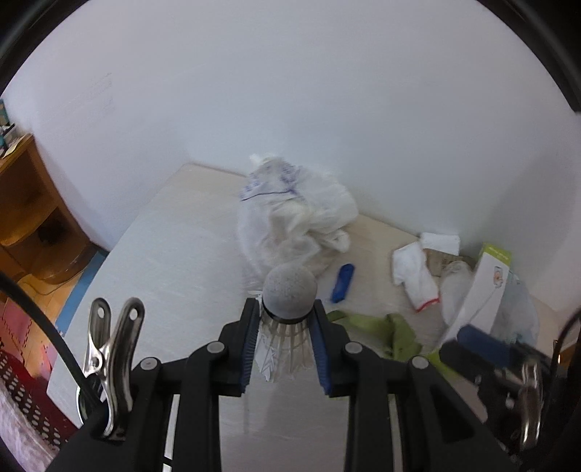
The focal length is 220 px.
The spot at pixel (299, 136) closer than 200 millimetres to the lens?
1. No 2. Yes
1
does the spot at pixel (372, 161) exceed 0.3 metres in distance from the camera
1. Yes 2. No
2
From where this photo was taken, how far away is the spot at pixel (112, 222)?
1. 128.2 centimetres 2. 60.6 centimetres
2
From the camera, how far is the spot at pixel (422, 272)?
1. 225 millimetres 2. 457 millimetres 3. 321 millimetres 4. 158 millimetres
1
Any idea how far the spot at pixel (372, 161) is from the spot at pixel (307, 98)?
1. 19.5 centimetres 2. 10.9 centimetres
2
